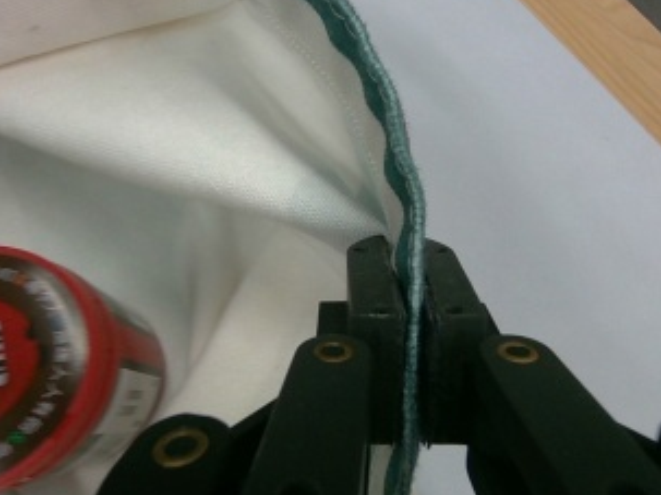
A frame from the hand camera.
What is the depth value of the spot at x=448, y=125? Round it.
about 0.24 m
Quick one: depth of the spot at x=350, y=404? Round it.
about 0.06 m
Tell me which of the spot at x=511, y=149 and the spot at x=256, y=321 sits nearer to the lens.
the spot at x=256, y=321
